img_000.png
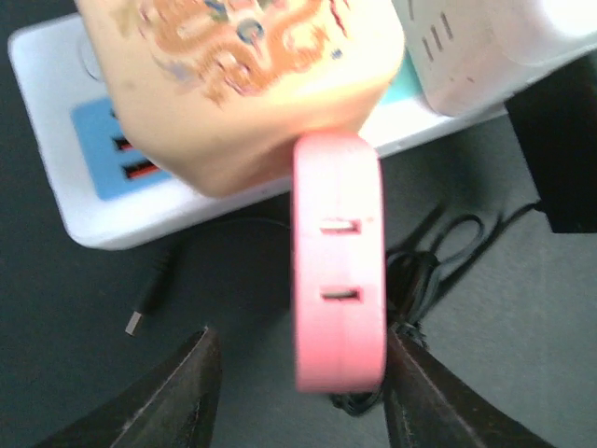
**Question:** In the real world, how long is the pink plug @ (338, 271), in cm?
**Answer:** 5.4cm.

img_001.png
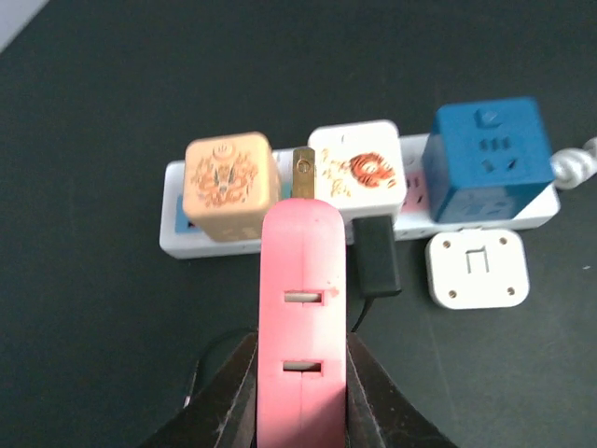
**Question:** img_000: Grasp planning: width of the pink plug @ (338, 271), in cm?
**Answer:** 1.8cm.

